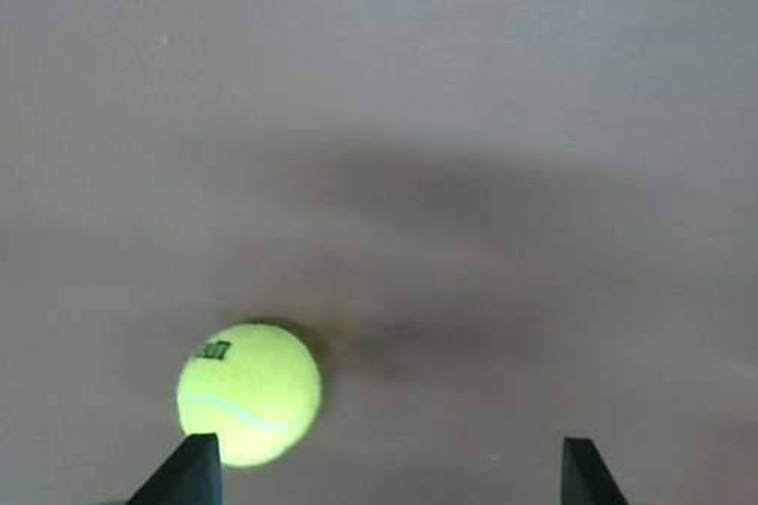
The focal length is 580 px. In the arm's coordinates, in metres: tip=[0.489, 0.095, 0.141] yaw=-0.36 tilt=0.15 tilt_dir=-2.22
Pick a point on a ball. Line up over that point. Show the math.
Ball: pixel (248, 396)
Where the gripper would land: (423, 284)
Gap right in the image ≈ -0.077 m
Gap up in the image ≈ -0.034 m
Image right, in the arm's axes = (cos(yaw), sin(yaw)) = (cos(-0.36), sin(-0.36)) = (0.936, -0.352)
Image up, in the arm's axes = (-sin(yaw), cos(yaw)) = (0.352, 0.936)
Move = gap right * image right + gap up * image up = -0.077 * (0.936, -0.352) + (-0.034) * (0.352, 0.936) = (-0.084, -0.005) m
Goal = tip + move = (0.489, 0.095) + (-0.084, -0.005) = (0.405, 0.090) m
Length of the move = sqrt((-0.084)^2 + (-0.005)^2) = 0.084 m
Lined up already (within 0.02 m)? 0.084 >= 0.02, so no
